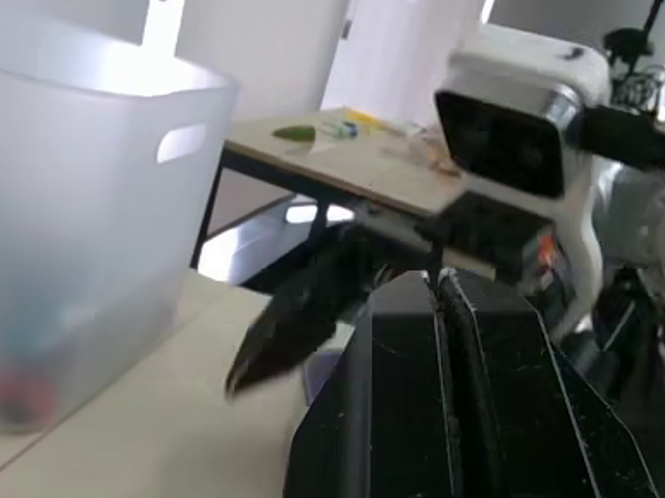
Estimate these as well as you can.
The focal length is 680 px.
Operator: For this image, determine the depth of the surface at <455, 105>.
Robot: 20.1 cm.
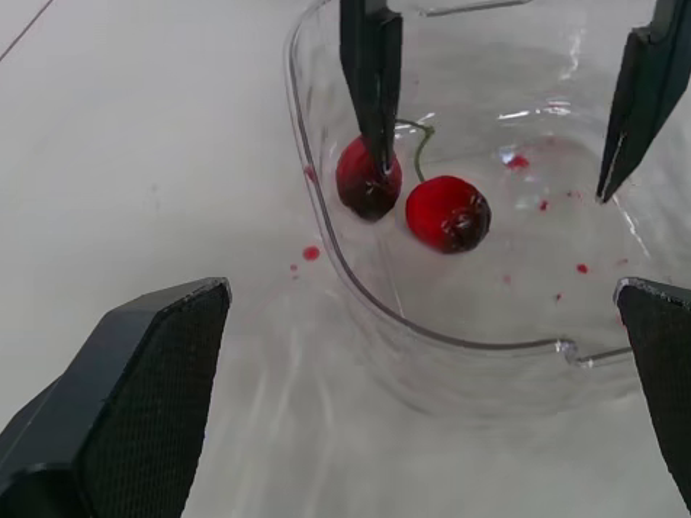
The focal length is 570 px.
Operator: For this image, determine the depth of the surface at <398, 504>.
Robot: 18.2 cm.
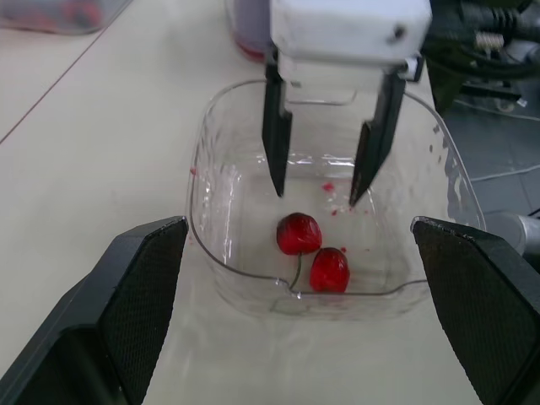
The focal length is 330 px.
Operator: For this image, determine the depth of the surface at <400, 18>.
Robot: 11.2 cm.
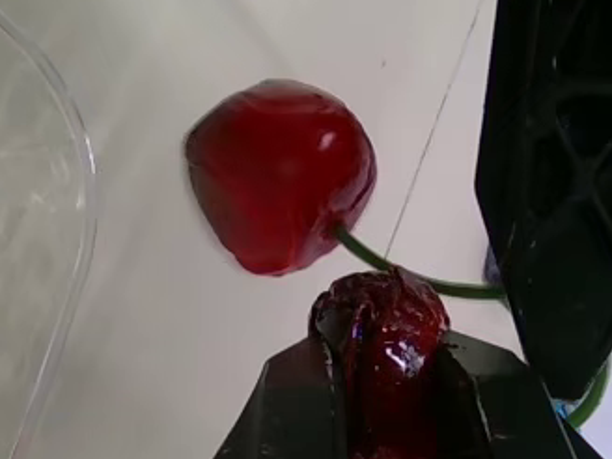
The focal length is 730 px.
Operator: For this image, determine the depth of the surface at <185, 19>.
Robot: 28.0 cm.
